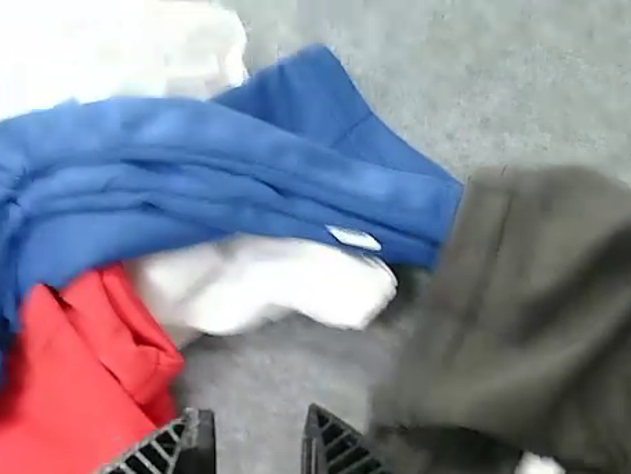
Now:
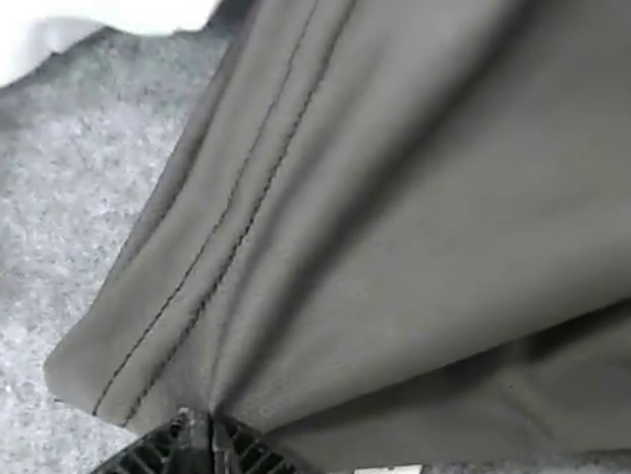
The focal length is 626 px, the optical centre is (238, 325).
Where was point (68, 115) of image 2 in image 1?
[263, 352]
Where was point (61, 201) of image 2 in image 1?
[251, 399]
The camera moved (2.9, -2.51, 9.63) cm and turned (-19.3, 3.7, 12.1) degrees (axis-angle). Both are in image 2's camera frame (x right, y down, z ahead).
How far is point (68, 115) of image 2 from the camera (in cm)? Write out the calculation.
In image 1: (263, 352)
Lens distortion: small
Corrected for the turn = (263, 352) rotated by (19.3, -3.7, -12.1) degrees = (205, 135)
Shift in x = 205 - 68 = 137 px
Pixels from centre = 205 - 238 = -33 px
Depth = (focal length * move right - pixels from centre * move ahead) / shift = (626 * 2.9 - (-33) * 9.63) / 137 = (1815.4 - (-317.79)) / 137 = 2133.19 / 137 = 15.6 cm
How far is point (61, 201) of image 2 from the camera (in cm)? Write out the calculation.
In image 1: (251, 399)
Lens distortion: small
Corrected for the turn = (251, 399) rotated by (19.3, -3.7, -12.1) degrees = (203, 187)
Shift in x = 203 - 61 = 142 px
Pixels from centre = 203 - 238 = -35 px
Depth = (focal length * move right - pixels from centre * move ahead) / shift = (626 * 2.9 - (-35) * 9.63) / 142 = (1815.4 - (-337.05)) / 142 = 2152.45 / 142 = 15.2 cm
